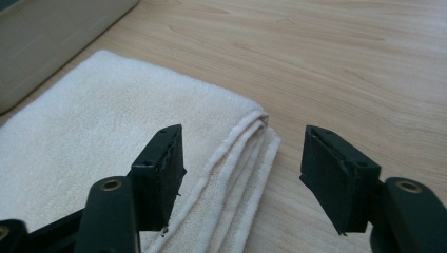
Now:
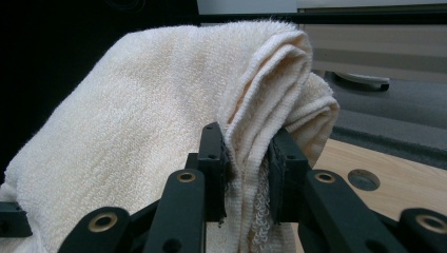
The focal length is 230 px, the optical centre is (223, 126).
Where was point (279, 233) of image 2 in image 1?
moved
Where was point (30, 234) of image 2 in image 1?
out of view
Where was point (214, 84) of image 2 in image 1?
moved
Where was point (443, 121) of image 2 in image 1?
out of view
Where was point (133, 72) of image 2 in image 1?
moved
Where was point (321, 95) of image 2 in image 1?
moved
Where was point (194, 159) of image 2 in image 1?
on the gripper
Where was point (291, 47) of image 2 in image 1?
moved
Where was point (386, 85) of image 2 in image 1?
out of view
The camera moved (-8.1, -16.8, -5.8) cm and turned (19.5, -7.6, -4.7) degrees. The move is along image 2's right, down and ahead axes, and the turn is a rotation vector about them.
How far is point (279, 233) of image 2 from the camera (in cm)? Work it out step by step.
Match in image 1: it moved, so can't triangulate
Depth by eye ≈ 9.0 cm
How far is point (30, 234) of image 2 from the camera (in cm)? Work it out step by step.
Match in image 1: out of view, so can't triangulate
Depth by eye ≈ 14.0 cm
